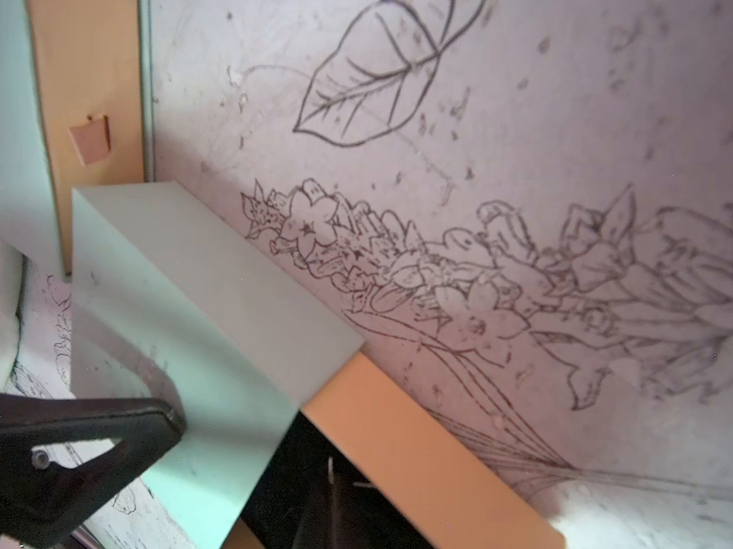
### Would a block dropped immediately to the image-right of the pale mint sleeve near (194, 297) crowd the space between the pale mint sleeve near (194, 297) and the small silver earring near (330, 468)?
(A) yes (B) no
(A) yes

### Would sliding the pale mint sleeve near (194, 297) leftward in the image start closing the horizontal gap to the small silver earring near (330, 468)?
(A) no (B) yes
(A) no

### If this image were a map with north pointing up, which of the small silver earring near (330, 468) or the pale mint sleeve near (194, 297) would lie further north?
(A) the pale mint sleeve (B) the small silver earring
(A) the pale mint sleeve

